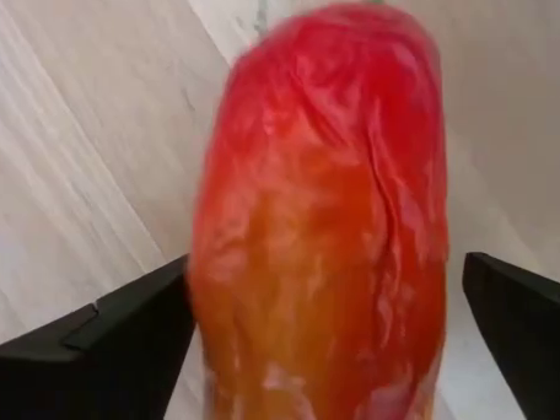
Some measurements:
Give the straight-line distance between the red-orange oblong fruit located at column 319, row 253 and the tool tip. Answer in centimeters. About 3.8 centimeters.
